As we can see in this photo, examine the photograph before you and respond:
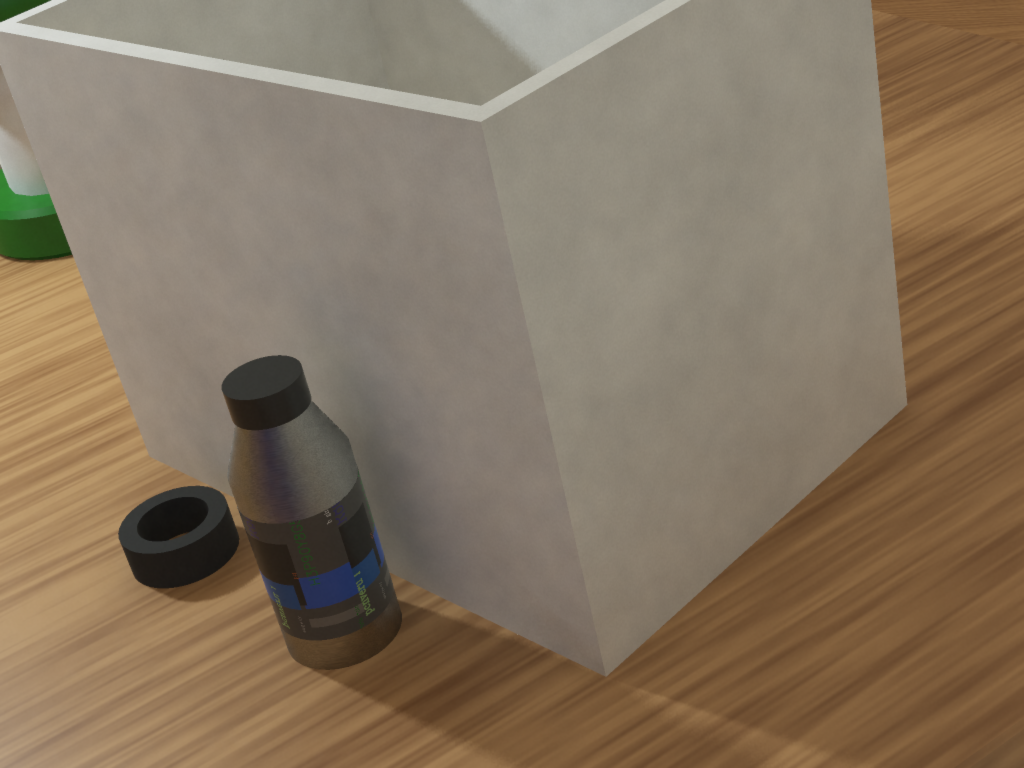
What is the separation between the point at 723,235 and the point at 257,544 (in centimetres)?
20.6

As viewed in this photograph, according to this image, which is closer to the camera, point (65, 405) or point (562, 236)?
point (562, 236)

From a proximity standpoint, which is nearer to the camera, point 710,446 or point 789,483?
point 710,446

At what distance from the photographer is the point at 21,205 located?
1020 mm

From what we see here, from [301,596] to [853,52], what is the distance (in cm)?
29.1

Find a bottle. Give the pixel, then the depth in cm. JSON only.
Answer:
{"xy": [307, 518], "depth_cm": 59.2}

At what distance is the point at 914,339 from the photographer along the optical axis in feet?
2.447

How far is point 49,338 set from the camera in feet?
3.052

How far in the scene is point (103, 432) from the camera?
824 mm

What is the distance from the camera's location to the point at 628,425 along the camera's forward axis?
568mm

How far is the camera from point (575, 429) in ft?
1.797

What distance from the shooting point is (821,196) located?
2.028ft

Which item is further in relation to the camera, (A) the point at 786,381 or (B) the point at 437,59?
(B) the point at 437,59

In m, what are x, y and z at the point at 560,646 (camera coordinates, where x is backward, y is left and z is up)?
(-0.606, -0.018, -0.098)

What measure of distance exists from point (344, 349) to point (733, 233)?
150 mm

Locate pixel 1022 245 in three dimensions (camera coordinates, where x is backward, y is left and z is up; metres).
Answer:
(-0.799, -0.251, 0.068)

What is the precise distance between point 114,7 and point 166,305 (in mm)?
135

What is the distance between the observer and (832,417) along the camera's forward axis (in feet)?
2.171
